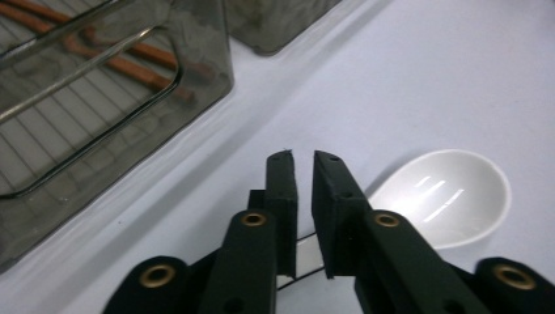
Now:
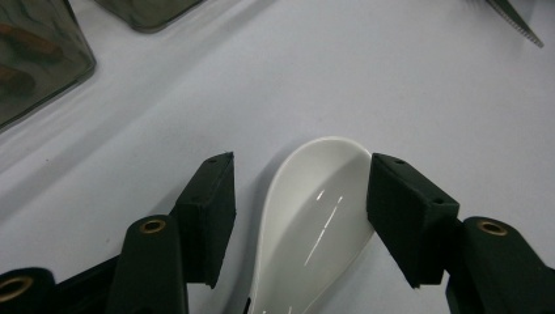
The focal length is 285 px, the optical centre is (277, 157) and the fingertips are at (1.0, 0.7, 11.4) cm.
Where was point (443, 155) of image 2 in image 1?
[538, 159]
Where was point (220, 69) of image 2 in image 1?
[326, 84]
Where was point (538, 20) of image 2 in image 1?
out of view
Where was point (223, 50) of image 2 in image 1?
[327, 67]
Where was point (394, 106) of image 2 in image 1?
[485, 114]
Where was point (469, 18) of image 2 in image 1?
out of view
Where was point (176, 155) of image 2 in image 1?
[297, 152]
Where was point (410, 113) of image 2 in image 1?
[501, 120]
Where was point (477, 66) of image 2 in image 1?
out of view
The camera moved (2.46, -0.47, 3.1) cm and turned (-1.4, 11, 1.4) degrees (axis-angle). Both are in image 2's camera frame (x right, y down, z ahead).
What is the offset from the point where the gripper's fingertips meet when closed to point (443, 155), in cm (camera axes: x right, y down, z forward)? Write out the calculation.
In image 1: (538, 159)
Lens distortion: small
With the camera's turn undone = (538, 159) rotated by (1.4, -11, -1.4) degrees = (452, 147)
Parallax in x = 452 - 443 = 9 px, too small to triangulate
Depth ≈ 14.9 cm
Right of the camera = (x - centre x) · depth / focal length = (443 - 277) · 14.9 / 285 = 8.7 cm
Down from the camera = (y - centre y) · depth / focal length = (155 - 157) · 14.9 / 285 = -0.1 cm
From the fingertips = (right, down, depth) - fingertips = (8.7, -0.1, 14.9) - (1.0, 0.7, 11.4) = (7.7, -0.8, 3.5) cm
Is that point where the fingertips would close? no
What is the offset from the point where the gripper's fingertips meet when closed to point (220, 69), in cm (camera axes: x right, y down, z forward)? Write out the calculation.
In image 1: (326, 84)
Lens distortion: small
With the camera's turn undone = (326, 84) rotated by (1.4, -11, -1.4) degrees = (269, 77)
Parallax in x = 269 - 220 = 49 px
Pixels from centre = 269 - 277 = -8 px
Depth = (focal length · move right - pixels from centre · move ahead) / parallax = (285 · 2.46 - (-8) · 3.1) / 49 = (701.1 - (-24.8)) / 49 = 725.9 / 49 = 14.8 cm
Right of the camera = (x - centre x) · depth / focal length = (220 - 277) · 14.8 / 285 = -3.0 cm
Down from the camera = (y - centre y) · depth / focal length = (69 - 157) · 14.8 / 285 = -4.6 cm
From the fingertips = (right, down, depth) - fingertips = (-3.0, -4.6, 14.8) - (1.0, 0.7, 11.4) = (-4.0, -5.3, 3.4) cm
Is that point where the fingertips would close? no
